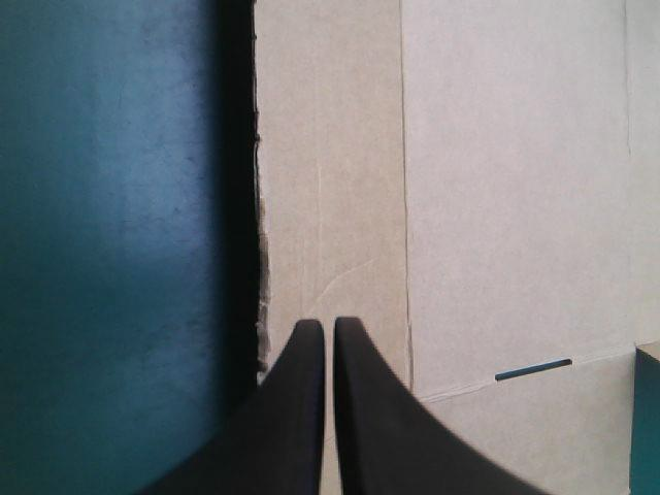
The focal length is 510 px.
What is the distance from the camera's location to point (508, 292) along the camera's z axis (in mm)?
310

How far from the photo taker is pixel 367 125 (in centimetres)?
26.9

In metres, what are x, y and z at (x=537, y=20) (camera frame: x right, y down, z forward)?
(0.134, -0.128, 0.326)

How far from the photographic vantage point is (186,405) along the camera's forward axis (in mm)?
223

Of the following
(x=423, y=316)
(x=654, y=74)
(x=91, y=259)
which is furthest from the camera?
(x=654, y=74)

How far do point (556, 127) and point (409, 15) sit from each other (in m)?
0.124

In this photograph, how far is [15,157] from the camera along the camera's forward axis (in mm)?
194

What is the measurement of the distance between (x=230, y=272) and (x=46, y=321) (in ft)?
0.242

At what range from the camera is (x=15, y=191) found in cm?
19.6

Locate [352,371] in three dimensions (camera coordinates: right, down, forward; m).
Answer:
(0.005, 0.027, 0.091)

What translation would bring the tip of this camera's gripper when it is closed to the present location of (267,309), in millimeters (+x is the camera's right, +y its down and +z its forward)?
(-29, 10, 118)

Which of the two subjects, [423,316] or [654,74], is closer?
[423,316]

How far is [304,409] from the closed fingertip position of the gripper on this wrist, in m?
0.042

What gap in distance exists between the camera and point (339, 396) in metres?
0.100

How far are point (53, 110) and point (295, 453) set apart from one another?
0.594ft

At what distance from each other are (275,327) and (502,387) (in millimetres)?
153

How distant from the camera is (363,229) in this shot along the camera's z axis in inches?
10.47

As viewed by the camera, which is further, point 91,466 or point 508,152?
point 508,152

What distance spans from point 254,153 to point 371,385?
0.546 feet

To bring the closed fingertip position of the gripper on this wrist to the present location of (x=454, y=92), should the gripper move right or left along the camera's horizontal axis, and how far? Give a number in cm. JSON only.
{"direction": "right", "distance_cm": 7.2}

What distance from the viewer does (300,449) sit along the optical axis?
0.224 feet

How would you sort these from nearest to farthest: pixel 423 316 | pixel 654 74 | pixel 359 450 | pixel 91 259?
pixel 359 450
pixel 91 259
pixel 423 316
pixel 654 74

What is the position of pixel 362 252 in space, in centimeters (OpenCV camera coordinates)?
(1.9, 1.6, 26.5)

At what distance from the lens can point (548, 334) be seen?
323 mm

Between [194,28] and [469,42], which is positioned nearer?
[194,28]

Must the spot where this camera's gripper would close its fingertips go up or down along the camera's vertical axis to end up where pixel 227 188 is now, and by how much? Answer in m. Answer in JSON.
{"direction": "up", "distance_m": 0.047}

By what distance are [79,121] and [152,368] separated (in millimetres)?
106
